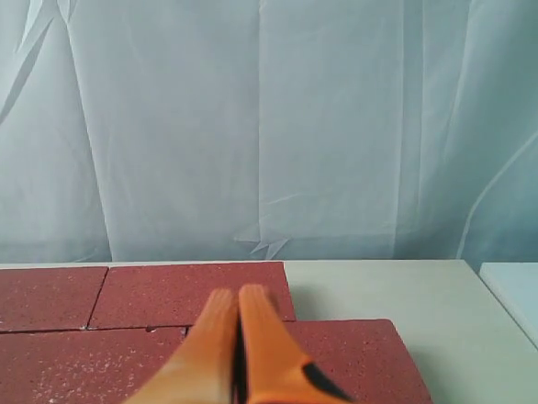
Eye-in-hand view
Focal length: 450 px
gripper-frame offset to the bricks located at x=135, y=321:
Left by 11.8 centimetres, down by 23.8 centimetres and forward by 33.8 centimetres
